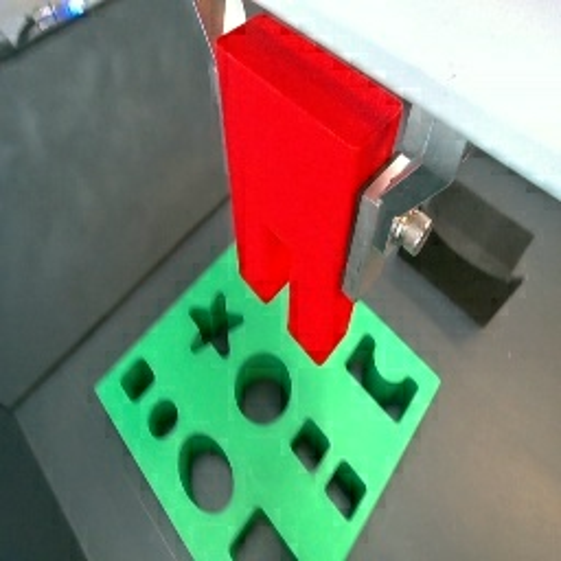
Q1. Where along the depth axis is the board at pixel <163, 362>, counting from the camera?
A1. About 33 centimetres.

Q2. Please tell me the depth of point <119, 334> as seen from the camera.
A2. About 39 centimetres.

Q3. In the actual world, point <119, 334> is how far from point <507, 185>?
A3. About 55 centimetres.

Q4. What distance separates point <266, 112> from the board at pixel <163, 362>?
A4. About 25 centimetres.

Q5. I want the one farther from the camera, point <476, 182> or point <424, 397>.
A5. Point <476, 182>.

Q6. Compare point <507, 185> with point <229, 487>: which one is closer to the camera?
A6. Point <229, 487>.

Q7. Depth of point <108, 371> minus depth of point <266, 112>?
A7. About 26 centimetres.

Q8. Kindly provide the distance between point <424, 397> and point <108, 371>.
A8. About 33 centimetres.

